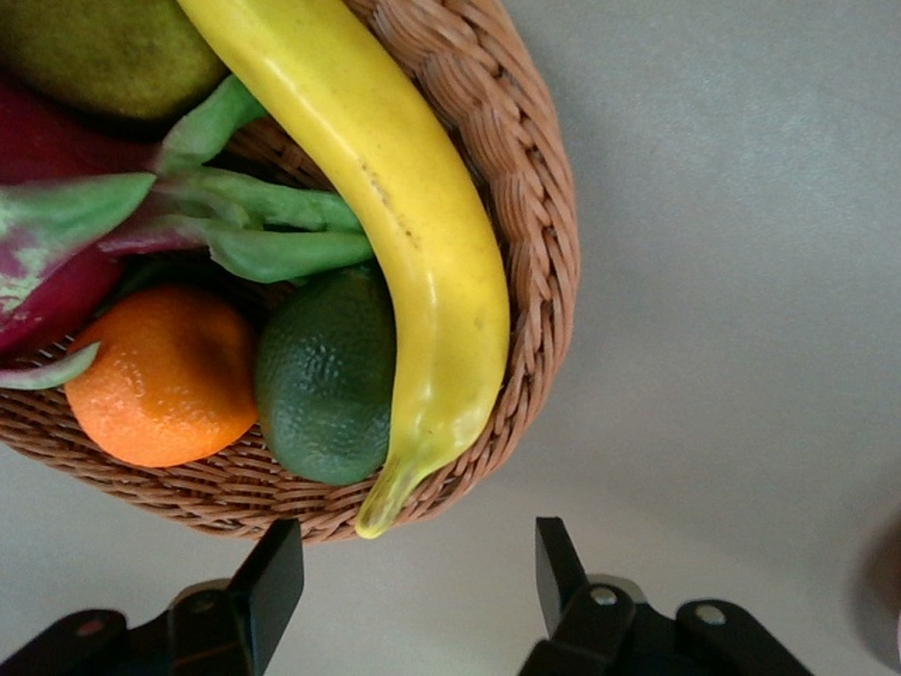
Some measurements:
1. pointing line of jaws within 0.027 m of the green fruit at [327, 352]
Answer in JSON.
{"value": false}
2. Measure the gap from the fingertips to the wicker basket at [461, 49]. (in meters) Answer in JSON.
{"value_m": 0.139}
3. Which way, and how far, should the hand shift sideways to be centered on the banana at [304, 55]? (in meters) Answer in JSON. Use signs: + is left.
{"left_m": 0.031}
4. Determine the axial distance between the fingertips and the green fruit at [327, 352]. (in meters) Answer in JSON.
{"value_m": 0.027}
